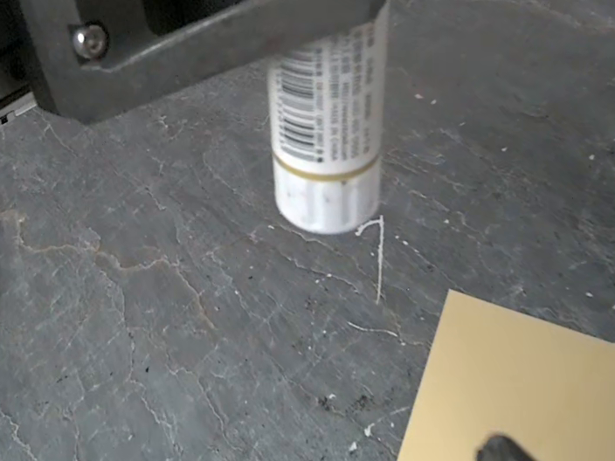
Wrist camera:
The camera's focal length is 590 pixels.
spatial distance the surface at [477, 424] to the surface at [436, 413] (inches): 0.9
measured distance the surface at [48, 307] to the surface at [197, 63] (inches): 16.4
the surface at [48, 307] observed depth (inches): 18.5
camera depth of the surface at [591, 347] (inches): 15.8
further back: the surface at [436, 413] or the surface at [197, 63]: surface at [436, 413]
